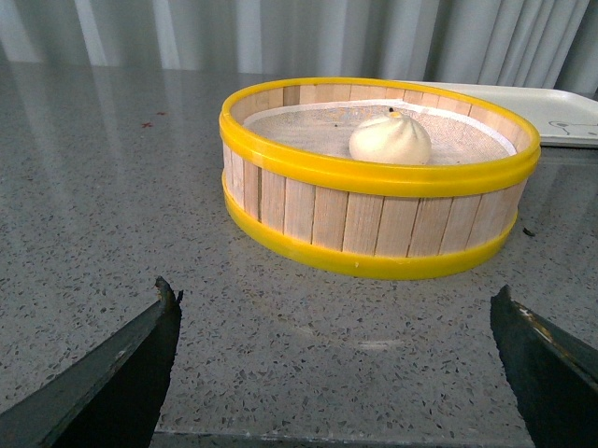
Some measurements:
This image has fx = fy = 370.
Camera distance of point (377, 62)? Round it. Tell me briefly. -> Looks like 73 cm.
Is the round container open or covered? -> Open at the top.
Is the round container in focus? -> Yes, the round container looks reasonably sharp.
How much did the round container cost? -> The photo doesn't show what the round container cost, so I can't tell.
how far apart the basket at (378, 219) and point (167, 259)
Round it. Answer in a sentence. -> I get 12 cm.
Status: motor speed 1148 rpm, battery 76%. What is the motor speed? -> The motor speed is 1148 rpm.
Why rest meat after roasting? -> Resting lets the juices settle, so less is lost when the meat is cut.
Quick one: depth of point (413, 272)? Round it. Answer in a sentence. -> Its depth is about 21 cm.
